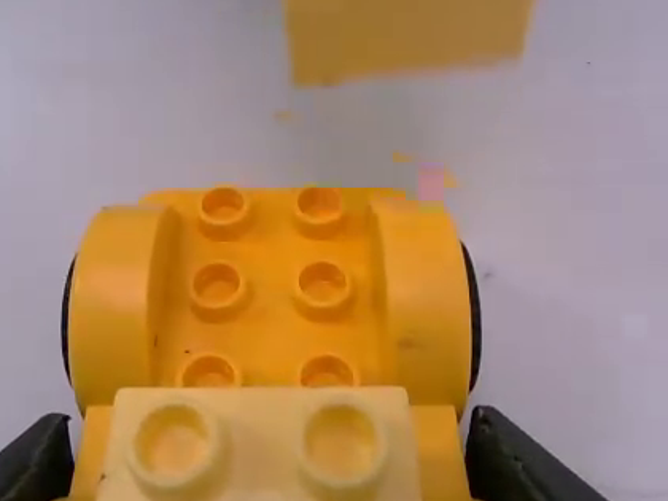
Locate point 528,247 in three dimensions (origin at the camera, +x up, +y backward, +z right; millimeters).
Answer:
(1, -130, 39)

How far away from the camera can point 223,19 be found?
17.7 centimetres

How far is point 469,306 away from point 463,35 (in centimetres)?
3.5

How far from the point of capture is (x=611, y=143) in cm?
14.8

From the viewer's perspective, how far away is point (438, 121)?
15.2 centimetres

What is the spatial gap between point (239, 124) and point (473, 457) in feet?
0.320

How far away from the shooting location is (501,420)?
0.087 meters

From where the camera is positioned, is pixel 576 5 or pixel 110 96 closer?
pixel 110 96

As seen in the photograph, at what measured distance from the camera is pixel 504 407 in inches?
4.33

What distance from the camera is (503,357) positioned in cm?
11.6

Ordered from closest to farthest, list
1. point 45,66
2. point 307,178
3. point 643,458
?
point 643,458
point 307,178
point 45,66

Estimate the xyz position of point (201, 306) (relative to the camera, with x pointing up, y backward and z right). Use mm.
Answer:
(-8, -89, -19)

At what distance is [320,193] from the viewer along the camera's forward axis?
103mm

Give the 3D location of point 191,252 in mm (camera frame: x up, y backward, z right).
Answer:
(0, -97, -23)

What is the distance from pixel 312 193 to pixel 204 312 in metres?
0.027

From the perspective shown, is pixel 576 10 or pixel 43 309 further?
pixel 576 10

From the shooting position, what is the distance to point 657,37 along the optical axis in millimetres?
173

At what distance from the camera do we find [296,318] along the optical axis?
0.092 metres

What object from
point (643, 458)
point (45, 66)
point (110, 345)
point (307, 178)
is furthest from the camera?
point (45, 66)

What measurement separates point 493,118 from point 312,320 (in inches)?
3.35

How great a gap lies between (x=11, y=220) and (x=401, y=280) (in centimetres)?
9.3

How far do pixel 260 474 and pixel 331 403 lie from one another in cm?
1.0

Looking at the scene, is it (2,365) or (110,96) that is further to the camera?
(110,96)
